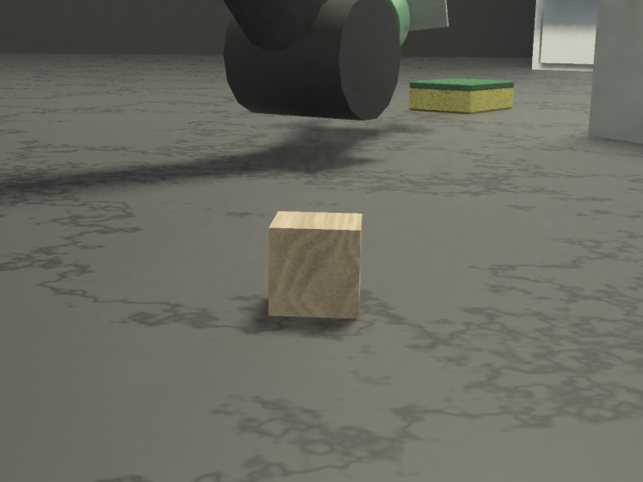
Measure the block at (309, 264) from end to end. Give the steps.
Actual size ~ 2.2 cm
Edges: (268, 263), (360, 266)
Size in the image = sqrt((360 - 268)**2 + (266 - 263)**2) = 92 px
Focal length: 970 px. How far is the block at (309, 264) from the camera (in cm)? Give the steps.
Depth = focal length * actual size / size in the image = 970 * 2.2 / 92 = 23.2 cm
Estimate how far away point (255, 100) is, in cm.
51.9
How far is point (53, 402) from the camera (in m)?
0.176
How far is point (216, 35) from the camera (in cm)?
280.2
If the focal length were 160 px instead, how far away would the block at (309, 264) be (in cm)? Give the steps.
Depth = focal length * actual size / size in the image = 160 * 2.2 / 92 = 3.8 cm
